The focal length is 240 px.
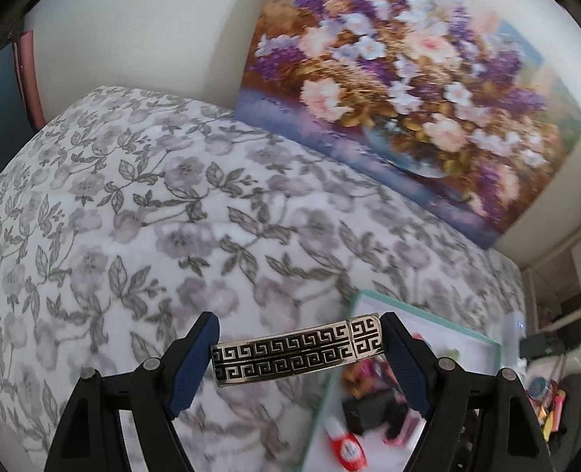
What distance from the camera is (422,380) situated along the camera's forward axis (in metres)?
0.063

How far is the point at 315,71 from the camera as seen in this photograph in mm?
320

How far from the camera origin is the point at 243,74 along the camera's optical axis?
0.356 m

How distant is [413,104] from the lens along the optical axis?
30.2cm

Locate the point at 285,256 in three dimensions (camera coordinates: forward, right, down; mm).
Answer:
(291, -6, 24)

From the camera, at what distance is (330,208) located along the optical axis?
1.142 ft

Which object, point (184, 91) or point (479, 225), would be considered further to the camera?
point (184, 91)

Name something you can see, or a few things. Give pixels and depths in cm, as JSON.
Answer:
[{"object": "teal-rimmed white box", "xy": [465, 347], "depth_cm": 27.0}]

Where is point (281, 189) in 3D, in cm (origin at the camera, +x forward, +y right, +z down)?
(34.5, -1.3, -6.8)

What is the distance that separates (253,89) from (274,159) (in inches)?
5.71

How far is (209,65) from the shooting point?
1.333 ft

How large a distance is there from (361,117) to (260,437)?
453 mm

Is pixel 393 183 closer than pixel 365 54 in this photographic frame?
No

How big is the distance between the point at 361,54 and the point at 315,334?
378mm

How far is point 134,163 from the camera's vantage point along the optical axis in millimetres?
316

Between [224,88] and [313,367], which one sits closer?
[313,367]

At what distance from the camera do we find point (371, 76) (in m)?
0.298

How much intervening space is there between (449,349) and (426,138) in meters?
0.330
